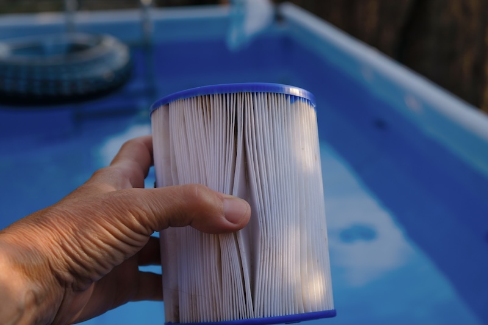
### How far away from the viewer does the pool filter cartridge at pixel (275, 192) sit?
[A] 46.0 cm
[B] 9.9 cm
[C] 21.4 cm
[A] 46.0 cm

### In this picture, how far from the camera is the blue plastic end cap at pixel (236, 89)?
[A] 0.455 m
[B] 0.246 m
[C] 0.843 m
[A] 0.455 m

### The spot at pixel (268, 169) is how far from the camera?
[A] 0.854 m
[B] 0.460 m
[B] 0.460 m

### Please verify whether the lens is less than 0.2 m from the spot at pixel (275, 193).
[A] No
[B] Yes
[A] No

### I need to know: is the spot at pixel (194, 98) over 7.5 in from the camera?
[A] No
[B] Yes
[B] Yes

